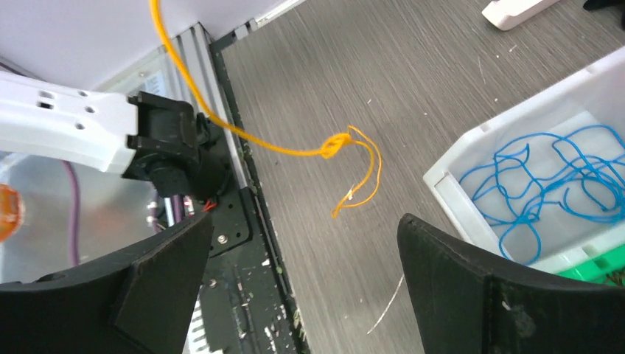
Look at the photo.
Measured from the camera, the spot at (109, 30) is 521 mm away.
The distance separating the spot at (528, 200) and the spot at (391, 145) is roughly 144 mm.
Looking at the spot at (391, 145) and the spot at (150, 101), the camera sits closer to the spot at (150, 101).
